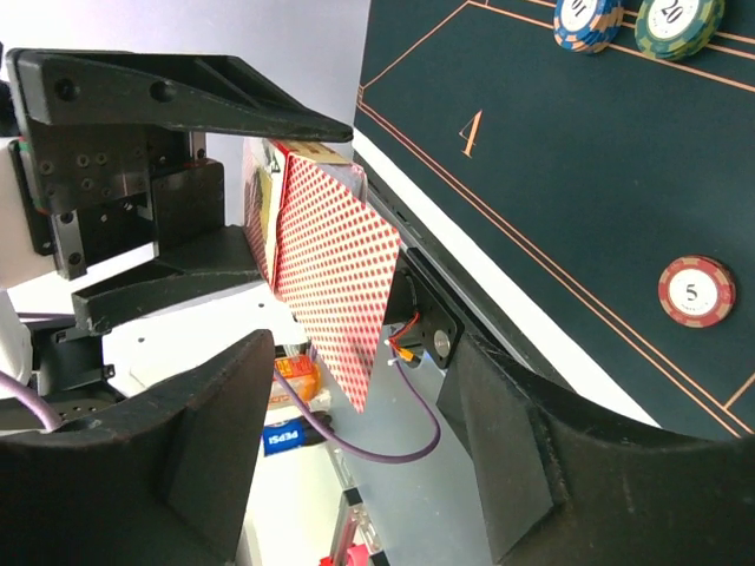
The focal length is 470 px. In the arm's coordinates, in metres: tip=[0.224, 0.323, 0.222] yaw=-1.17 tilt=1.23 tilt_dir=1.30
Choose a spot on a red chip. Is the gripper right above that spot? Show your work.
Red chip: at (696, 285)
Where the gripper would land: (365, 339)
Offset right in the image ≈ -0.023 m (measured parallel to the ground, though from here the point appears right of the landing spot)
Offset up in the image ≈ -0.010 m (measured parallel to the ground, though from here the point appears above the landing spot)
Image right, in the arm's axes = (cos(yaw), sin(yaw)) = (cos(-1.17), sin(-1.17)) = (0.390, -0.921)
Image up, in the arm's axes = (-sin(yaw), cos(yaw)) = (0.921, 0.390)
Move = offset right × image right + offset up × image up = -0.023 × (0.390, -0.921) + (-0.010) × (0.921, 0.390) = (-0.018, 0.017) m
Goal = tip + move = (0.224, 0.323) + (-0.018, 0.017) = (0.206, 0.340) m
Distance to move = √((-0.018)² + 0.017²) = 0.025 m
Lined up (within 0.02 m)? 0.025 ≥ 0.02, so no
